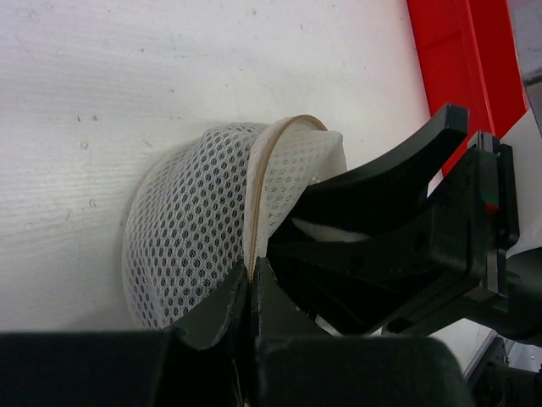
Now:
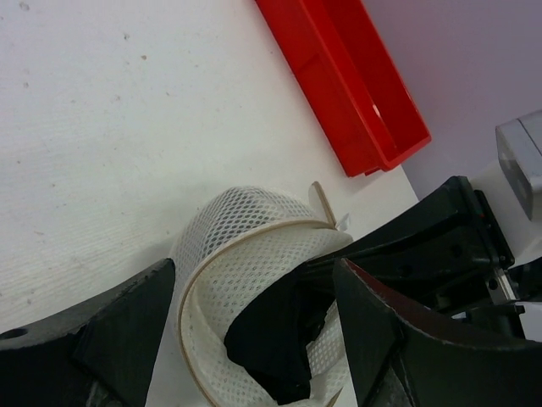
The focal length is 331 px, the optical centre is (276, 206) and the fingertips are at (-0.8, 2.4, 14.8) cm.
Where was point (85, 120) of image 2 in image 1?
[217, 25]
